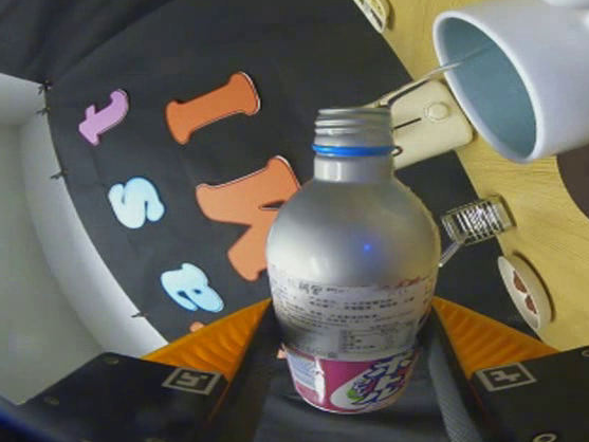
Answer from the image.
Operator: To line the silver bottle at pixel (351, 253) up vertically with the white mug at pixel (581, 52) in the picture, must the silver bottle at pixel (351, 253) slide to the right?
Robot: Yes.
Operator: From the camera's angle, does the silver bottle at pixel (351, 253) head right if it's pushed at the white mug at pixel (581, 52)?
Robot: Yes.
